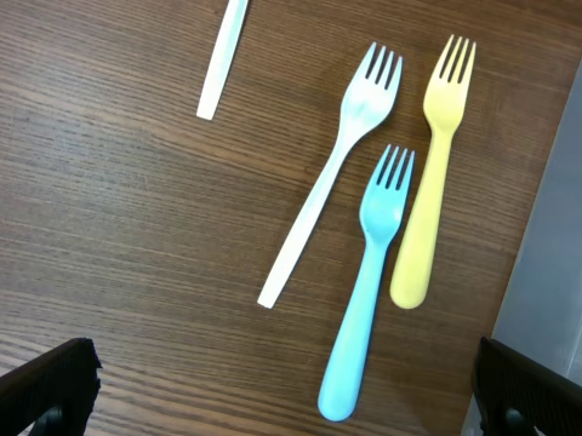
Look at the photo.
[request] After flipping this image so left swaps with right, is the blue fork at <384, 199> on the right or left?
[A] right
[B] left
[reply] B
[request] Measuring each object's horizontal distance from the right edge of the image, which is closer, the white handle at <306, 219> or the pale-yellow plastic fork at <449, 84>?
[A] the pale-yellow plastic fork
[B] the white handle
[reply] A
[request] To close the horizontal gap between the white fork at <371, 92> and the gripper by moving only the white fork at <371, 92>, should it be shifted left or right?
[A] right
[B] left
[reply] B
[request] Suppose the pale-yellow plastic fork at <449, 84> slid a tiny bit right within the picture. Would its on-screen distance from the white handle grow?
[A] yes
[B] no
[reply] A
